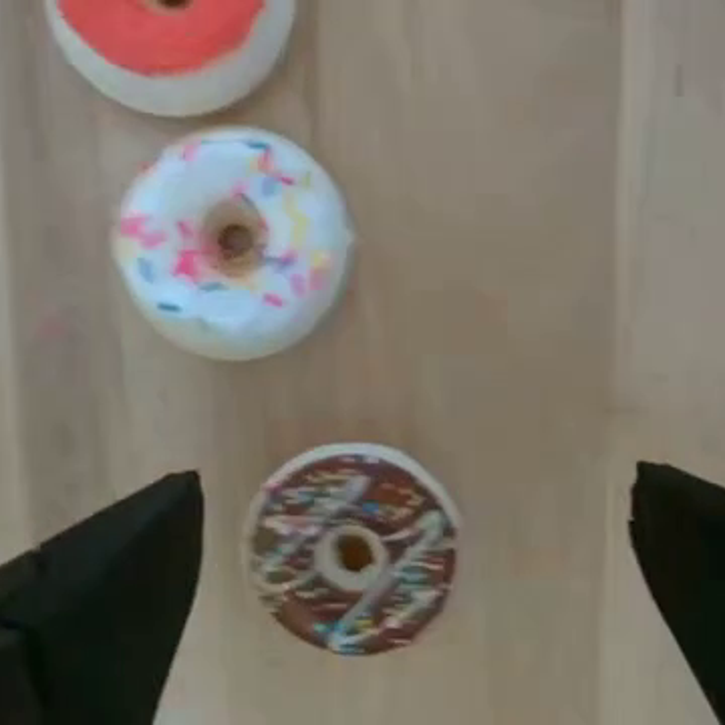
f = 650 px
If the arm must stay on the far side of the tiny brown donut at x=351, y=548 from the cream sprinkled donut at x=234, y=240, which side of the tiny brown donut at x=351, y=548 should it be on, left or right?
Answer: right
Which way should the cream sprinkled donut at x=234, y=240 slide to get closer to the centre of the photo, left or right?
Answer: right
